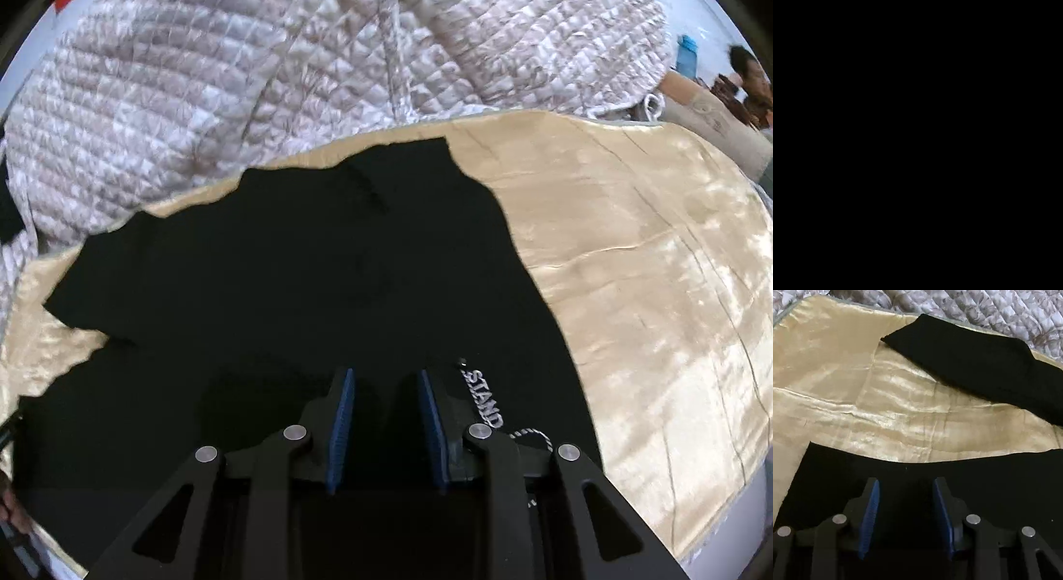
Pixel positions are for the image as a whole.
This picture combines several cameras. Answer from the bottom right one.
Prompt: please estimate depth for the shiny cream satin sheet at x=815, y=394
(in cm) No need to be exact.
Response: 16 cm

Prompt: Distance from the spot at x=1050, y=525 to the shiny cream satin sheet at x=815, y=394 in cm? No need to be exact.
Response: 24 cm

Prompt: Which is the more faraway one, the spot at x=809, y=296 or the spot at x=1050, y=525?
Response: the spot at x=809, y=296

